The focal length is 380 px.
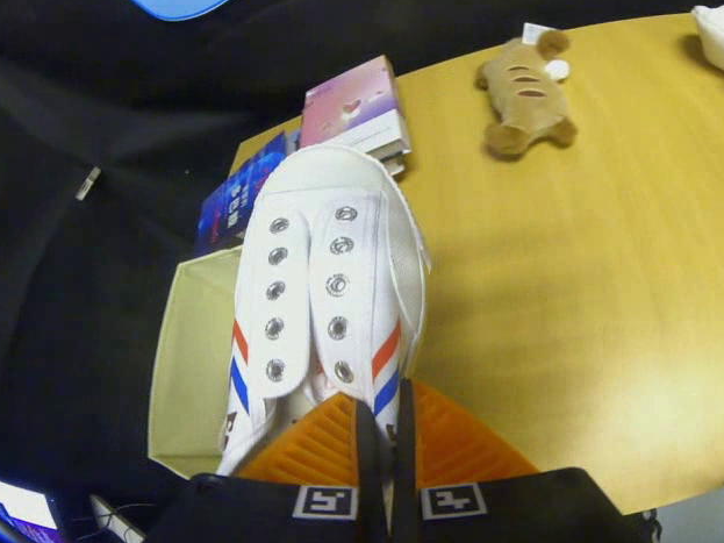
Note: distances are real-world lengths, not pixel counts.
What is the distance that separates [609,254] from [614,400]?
17.1cm

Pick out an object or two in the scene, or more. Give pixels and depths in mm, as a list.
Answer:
- white shoe [329,284]: 143 mm
- table [681,266]: 284 mm

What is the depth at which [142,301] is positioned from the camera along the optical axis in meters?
0.911

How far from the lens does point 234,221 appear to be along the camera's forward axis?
0.590m

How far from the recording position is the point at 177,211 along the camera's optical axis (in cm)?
99.4

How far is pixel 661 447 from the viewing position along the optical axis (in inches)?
8.97

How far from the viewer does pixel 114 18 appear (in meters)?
0.473

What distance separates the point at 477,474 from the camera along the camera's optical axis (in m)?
0.083

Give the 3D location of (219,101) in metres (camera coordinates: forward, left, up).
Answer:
(0.735, 0.330, 0.425)

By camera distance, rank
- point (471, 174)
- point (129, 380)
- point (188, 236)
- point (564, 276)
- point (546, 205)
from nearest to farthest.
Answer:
point (564, 276) < point (546, 205) < point (471, 174) < point (129, 380) < point (188, 236)

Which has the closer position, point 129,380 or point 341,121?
point 341,121

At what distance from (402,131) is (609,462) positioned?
48.2 cm

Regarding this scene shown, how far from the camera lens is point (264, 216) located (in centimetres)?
16.3

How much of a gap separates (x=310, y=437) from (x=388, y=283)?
69mm

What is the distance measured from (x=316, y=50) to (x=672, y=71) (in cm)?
64.2

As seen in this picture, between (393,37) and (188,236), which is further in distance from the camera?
(188,236)

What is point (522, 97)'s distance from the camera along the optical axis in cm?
39.8

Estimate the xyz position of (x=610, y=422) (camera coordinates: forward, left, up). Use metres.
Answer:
(0.270, -0.221, -0.167)
